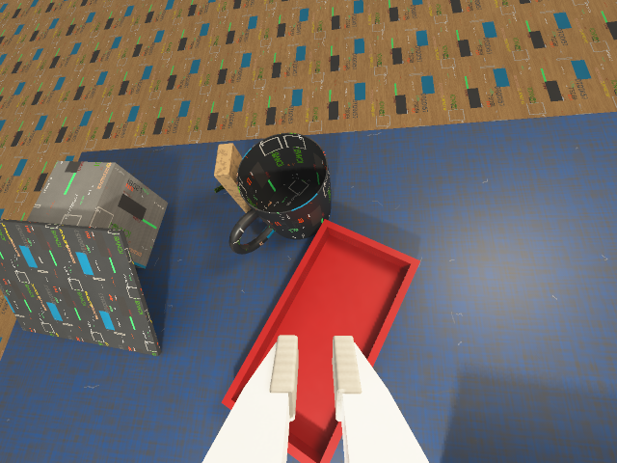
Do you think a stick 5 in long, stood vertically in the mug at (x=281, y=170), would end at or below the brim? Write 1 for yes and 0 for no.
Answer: 0
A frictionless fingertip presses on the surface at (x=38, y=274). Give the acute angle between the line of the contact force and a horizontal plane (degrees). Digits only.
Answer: 43
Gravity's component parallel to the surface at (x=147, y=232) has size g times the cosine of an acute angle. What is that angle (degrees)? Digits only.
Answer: 0
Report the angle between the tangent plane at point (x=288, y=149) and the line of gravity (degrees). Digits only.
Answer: 3
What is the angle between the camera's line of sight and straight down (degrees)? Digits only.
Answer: 24
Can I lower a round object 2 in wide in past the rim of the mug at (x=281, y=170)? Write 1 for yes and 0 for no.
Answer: 1
